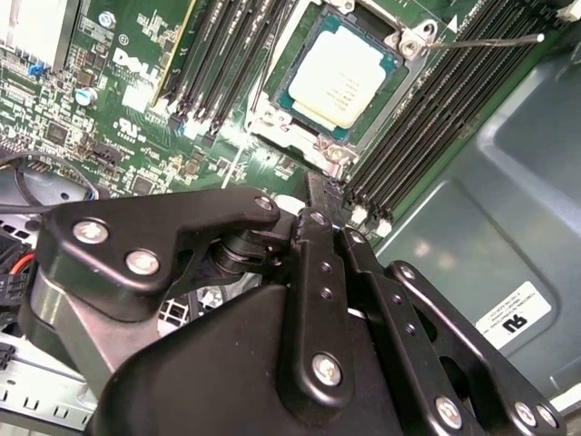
**What distance is pixel (137, 181) from the camera at? Give it in centimeters.**
around 23.6 cm

**What distance is pixel (317, 92) from the camera at? Give it in centimeters.**
around 19.8 cm

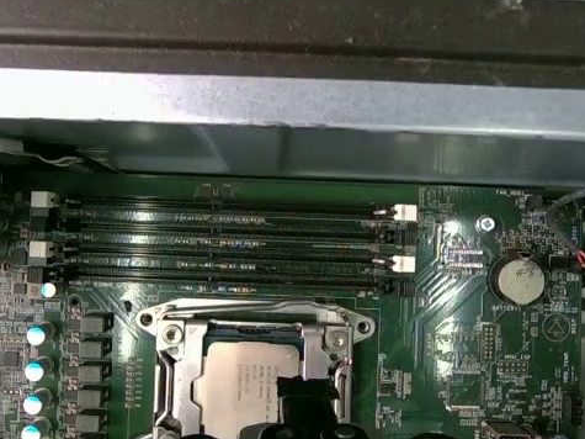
**What distance is pixel (446, 278) from the camera at? Give it in centimeters.**
around 21.5 cm

**What distance is pixel (511, 249) from the camera at? Give it in centimeters.**
around 21.4 cm

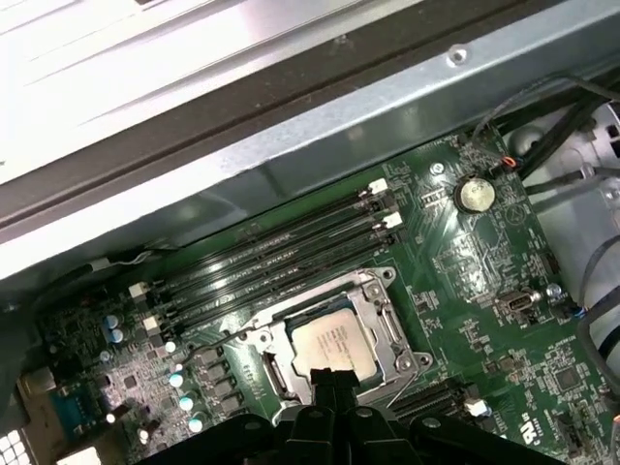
**What distance is pixel (437, 141) from the camera at? Give it in centimeters.**
around 22.6 cm

**What distance is pixel (93, 130) from the camera at? Give it in centimeters.**
around 25.4 cm

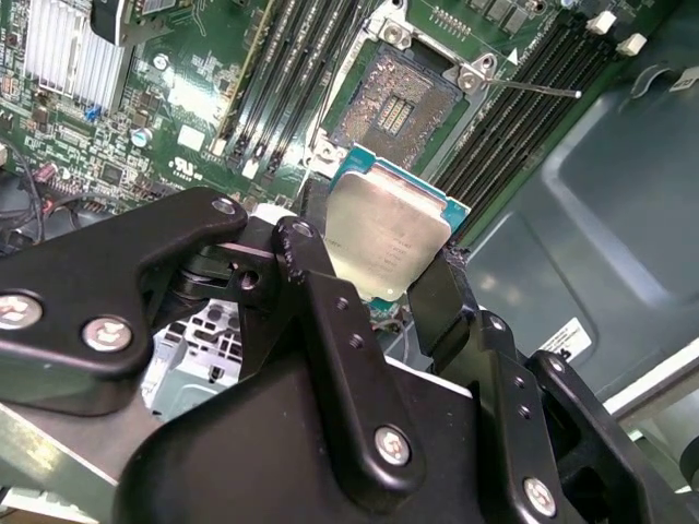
**What distance is pixel (632, 259) from the camera at? Give it in centimeters.**
around 17.6 cm

**What distance is pixel (107, 413) from the camera at? Give it in centimeters.**
around 6.0 cm

